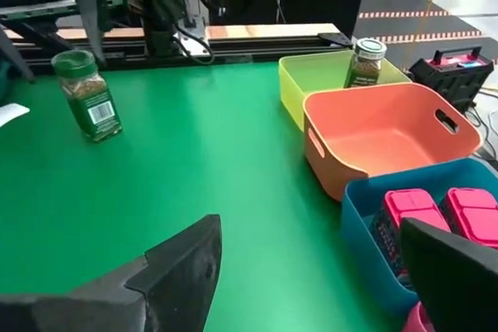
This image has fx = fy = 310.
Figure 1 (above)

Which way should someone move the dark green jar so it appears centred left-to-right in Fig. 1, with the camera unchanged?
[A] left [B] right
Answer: B
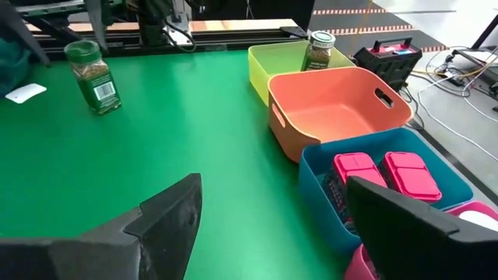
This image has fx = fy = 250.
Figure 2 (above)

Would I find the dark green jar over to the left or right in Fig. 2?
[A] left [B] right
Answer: A
